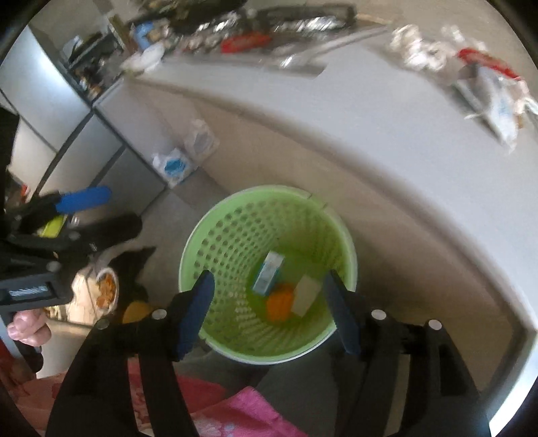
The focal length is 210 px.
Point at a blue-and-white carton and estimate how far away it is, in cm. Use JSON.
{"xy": [269, 271], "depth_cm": 47.9}
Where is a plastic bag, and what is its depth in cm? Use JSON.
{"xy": [173, 165], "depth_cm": 124.2}
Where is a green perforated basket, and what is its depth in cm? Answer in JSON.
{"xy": [215, 235], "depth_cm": 36.9}
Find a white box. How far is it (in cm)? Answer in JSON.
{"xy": [306, 293], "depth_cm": 48.1}
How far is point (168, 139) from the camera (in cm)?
123.3
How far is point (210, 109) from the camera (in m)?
0.32
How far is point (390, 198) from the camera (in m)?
0.16
